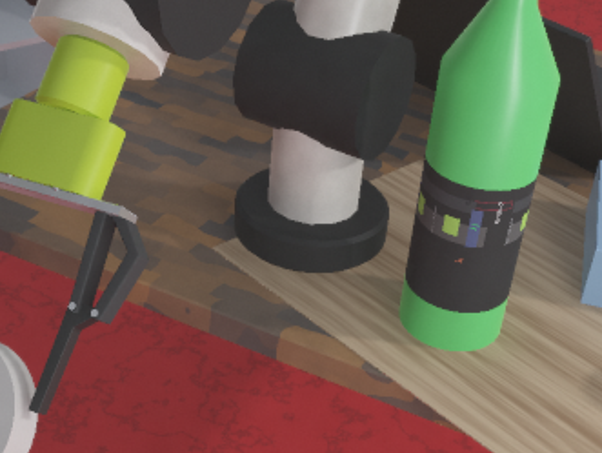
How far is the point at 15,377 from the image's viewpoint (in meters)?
0.592

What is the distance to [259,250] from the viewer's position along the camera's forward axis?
36.36 inches

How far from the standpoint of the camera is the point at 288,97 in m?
0.853

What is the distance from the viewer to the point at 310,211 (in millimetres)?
917

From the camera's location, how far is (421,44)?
1.199 meters

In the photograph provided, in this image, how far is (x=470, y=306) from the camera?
0.819 meters

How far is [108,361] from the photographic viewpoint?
173.1cm

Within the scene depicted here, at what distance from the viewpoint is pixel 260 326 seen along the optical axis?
2.803 feet

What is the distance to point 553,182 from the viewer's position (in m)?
1.097
